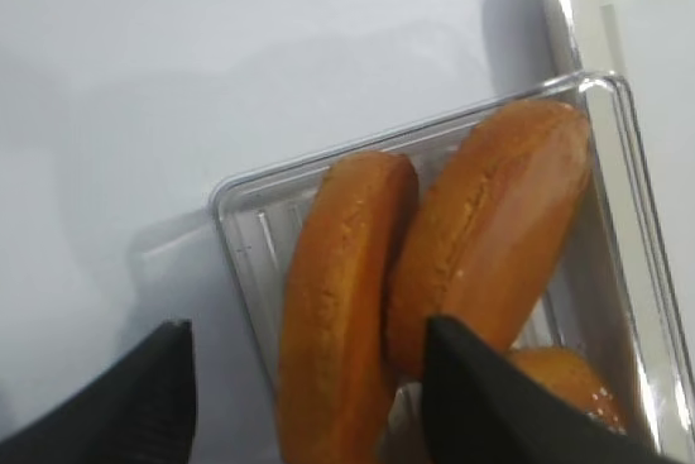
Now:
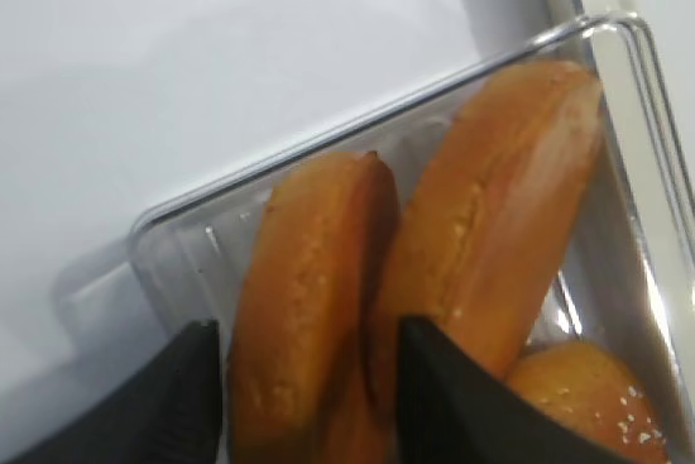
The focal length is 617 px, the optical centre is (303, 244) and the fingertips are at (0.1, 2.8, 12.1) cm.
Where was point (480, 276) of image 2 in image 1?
[482, 250]
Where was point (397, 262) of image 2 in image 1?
[418, 228]
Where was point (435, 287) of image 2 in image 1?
[445, 249]
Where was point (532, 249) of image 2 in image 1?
[525, 248]
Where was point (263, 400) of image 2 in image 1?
[312, 304]
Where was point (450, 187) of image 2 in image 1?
[463, 175]
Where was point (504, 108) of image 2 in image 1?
[510, 125]
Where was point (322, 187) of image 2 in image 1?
[367, 166]
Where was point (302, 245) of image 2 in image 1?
[351, 200]
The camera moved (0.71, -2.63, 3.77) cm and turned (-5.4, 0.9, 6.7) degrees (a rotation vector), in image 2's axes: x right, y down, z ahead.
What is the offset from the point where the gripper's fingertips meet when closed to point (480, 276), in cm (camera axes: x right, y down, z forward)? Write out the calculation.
Same point in image 1: (482, 250)
Lens distortion: small
Corrected for the turn = (482, 250) rotated by (5.4, -0.9, -6.7) degrees = (469, 172)
Shift in y = 172 - 276 = -104 px
Pixels from centre = 172 - 244 = -72 px
Depth = (focal length · move down - pixels from centre · move ahead) / shift = (617 · (-2.63) - (-72) · 3.77) / (-104) = (-1622.71 - (-271.44)) / (-104) = -1351.27 / (-104) = 13.0 cm
Right of the camera = (x - centre x) · depth / focal length = (480 - 303) · 13.0 / 617 = 3.7 cm
Down from the camera = (y - centre y) · depth / focal length = (276 - 244) · 13.0 / 617 = 0.7 cm
From the fingertips = (right, down, depth) - fingertips = (3.7, 0.7, 13.0) - (0.1, 2.8, 12.1) = (3.6, -2.1, 0.9) cm
Is that point where the fingertips would close? no
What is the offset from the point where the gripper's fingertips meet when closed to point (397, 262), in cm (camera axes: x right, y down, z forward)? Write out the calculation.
Same point in image 1: (418, 228)
Lens distortion: small
Corrected for the turn = (418, 228) rotated by (5.4, -0.9, -6.7) degrees = (403, 157)
Shift in y = 157 - 262 = -105 px
Pixels from centre = 157 - 244 = -87 px
Depth = (focal length · move down - pixels from centre · move ahead) / shift = (617 · (-2.63) - (-87) · 3.77) / (-105) = (-1622.71 - (-327.99)) / (-105) = -1294.72 / (-105) = 12.3 cm
Right of the camera = (x - centre x) · depth / focal length = (397 - 303) · 12.3 / 617 = 1.9 cm
Down from the camera = (y - centre y) · depth / focal length = (262 - 244) · 12.3 / 617 = 0.4 cm
From the fingertips = (right, down, depth) - fingertips = (1.9, 0.4, 12.3) - (0.1, 2.8, 12.1) = (1.8, -2.4, 0.2) cm
Is that point where the fingertips would close? no
